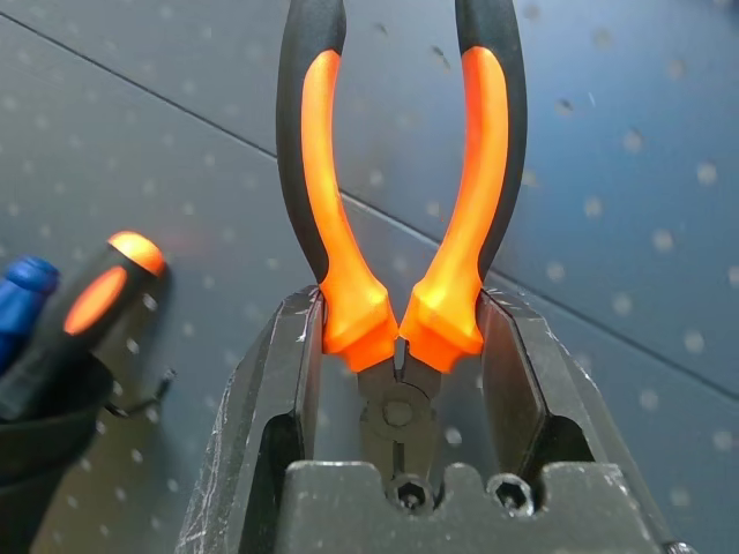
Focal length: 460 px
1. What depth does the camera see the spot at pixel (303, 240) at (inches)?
4.9 in
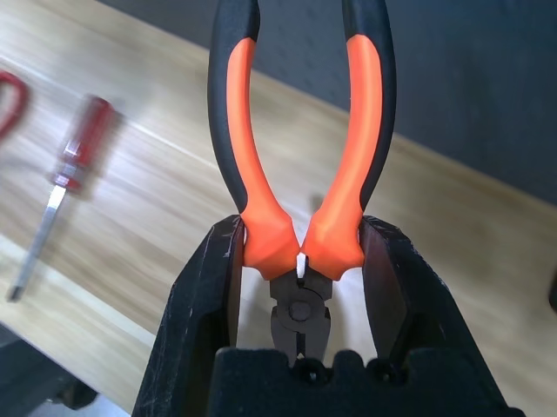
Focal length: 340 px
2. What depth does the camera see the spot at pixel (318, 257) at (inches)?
4.4 in
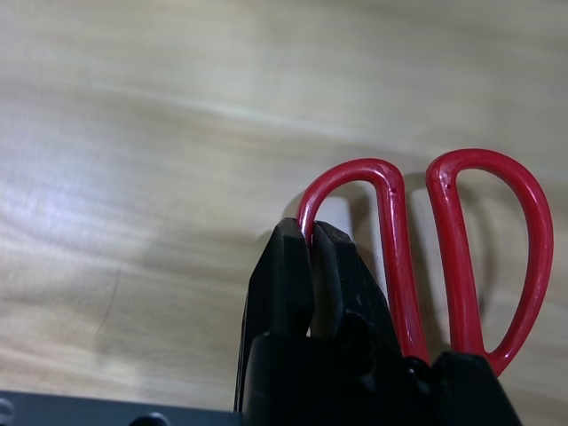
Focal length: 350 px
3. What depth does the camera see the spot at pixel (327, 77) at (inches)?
6.6 in
